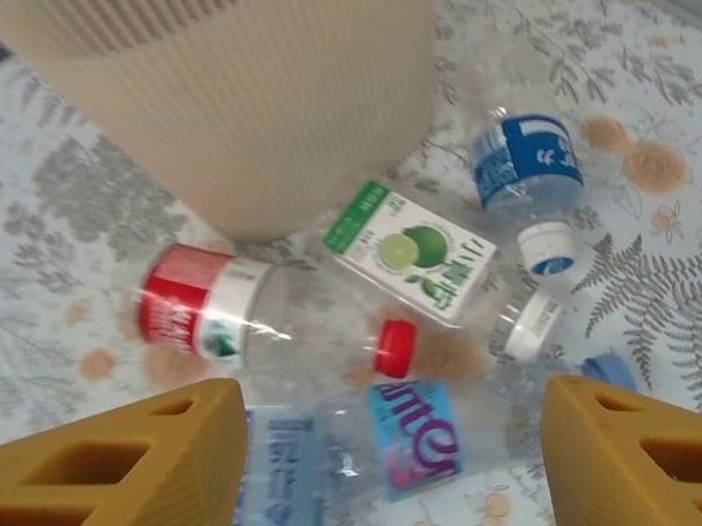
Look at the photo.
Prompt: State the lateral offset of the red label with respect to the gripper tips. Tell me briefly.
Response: Roughly 11.8 cm left.

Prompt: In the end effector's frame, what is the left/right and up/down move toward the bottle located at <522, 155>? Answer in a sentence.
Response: Move 7.7 cm right and 5.4 cm down.

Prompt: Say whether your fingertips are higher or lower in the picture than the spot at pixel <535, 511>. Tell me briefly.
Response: The fingertips are higher in the picture.

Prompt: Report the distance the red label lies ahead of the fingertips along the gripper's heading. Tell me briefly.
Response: 19.1 cm ahead.

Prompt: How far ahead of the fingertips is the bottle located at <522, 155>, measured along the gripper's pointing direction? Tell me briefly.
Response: Still 24.1 cm.

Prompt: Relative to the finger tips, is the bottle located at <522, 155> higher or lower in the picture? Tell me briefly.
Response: The bottle located at <522, 155> is higher in the picture.

